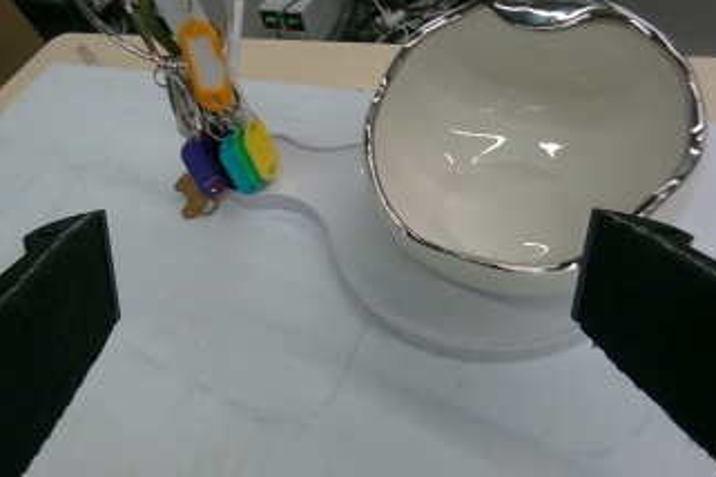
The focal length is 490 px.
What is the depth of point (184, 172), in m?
0.378
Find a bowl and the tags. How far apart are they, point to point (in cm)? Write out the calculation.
Bowl: at (531, 132), depth ≈ 25.2 cm
Tags: at (226, 152), depth ≈ 28.8 cm
Offset across the image ≈ 16.4 cm
Depth offset = 28.8 - 25.2 = 3.6 cm
Total distance = sqrt(offset across the image^2 + depth offset^2) = sqrt(16.4^2 + 3.6^2) = 16.8 cm
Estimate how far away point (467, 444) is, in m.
0.214
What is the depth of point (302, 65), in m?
0.445
